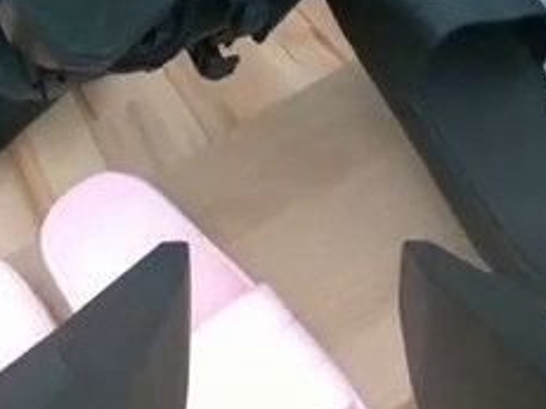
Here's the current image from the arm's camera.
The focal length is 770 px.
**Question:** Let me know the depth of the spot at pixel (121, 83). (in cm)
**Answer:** about 57.7 cm

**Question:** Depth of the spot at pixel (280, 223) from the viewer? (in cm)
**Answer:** about 45.5 cm

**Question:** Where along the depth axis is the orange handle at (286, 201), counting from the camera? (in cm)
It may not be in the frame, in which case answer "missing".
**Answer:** missing

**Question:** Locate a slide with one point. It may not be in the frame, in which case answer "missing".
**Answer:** (476, 109)

